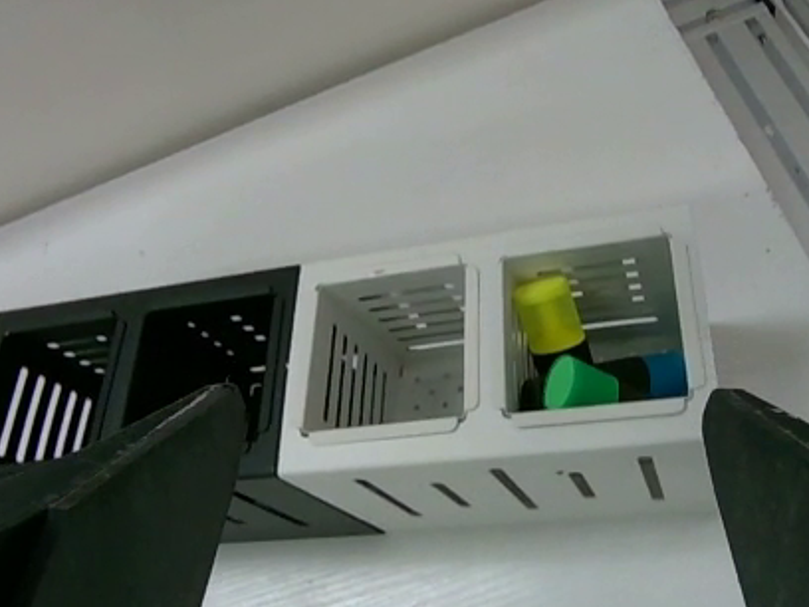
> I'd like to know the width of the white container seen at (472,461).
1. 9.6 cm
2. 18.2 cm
2. 18.2 cm
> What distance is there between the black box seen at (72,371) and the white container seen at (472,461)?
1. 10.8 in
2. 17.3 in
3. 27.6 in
1. 10.8 in
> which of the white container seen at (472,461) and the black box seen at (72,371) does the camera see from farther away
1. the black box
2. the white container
1. the black box
